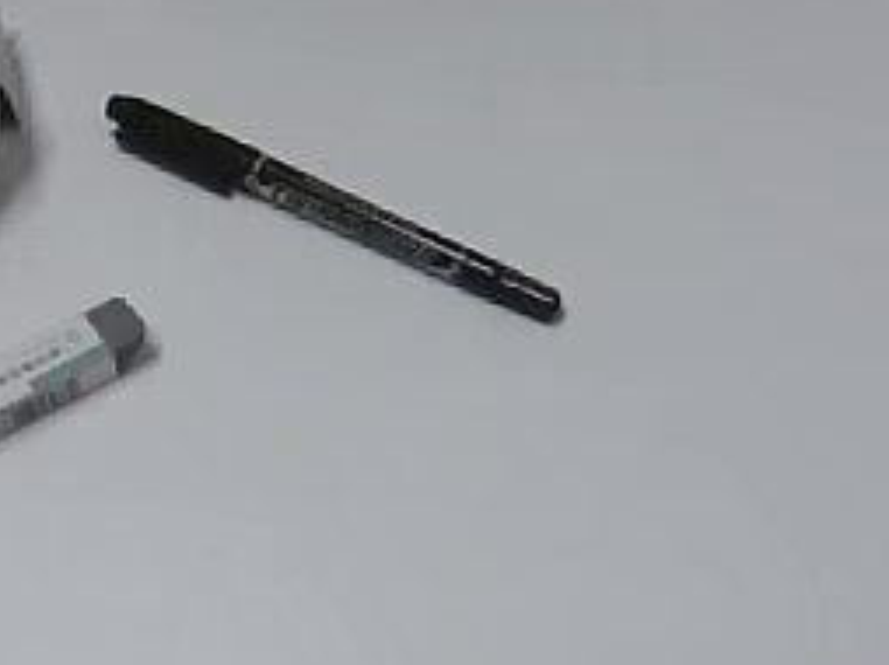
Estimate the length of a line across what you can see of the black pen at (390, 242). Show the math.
True size ≈ 13.6 cm
Opposite edges: (108, 112), (559, 320)
Size in the image = √((559 − 108)² + (320 − 112)²) = 497 px
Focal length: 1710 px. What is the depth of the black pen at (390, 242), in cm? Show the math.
Depth = focal length × true size / size in the image = 1710 × 13.6 / 497 = 46.8 cm
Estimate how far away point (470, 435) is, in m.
0.41
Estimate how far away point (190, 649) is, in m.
0.38
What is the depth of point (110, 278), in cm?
43.9
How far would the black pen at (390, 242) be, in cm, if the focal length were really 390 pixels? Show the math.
Depth = focal length × true size / size in the image = 390 × 13.6 / 497 = 10.7 cm
